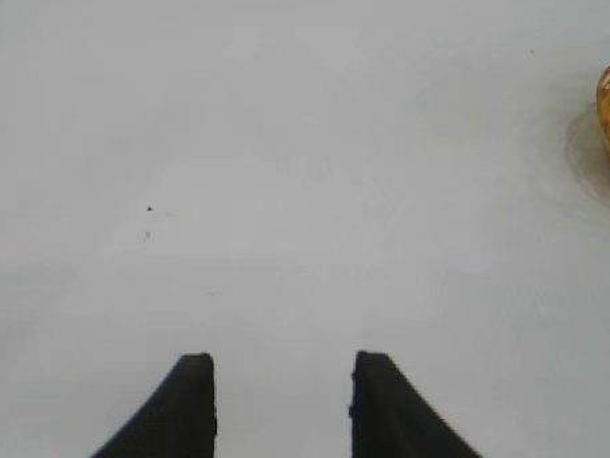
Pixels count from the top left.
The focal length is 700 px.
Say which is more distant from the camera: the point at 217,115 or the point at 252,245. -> the point at 217,115
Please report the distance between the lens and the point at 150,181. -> 17.0 in
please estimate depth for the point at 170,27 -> 20.6 in
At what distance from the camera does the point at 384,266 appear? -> 15.7 in
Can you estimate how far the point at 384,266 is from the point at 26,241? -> 8.2 in
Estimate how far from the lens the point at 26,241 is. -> 15.8 in
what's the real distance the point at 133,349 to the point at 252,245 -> 3.6 in
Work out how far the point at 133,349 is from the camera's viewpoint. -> 14.3 in
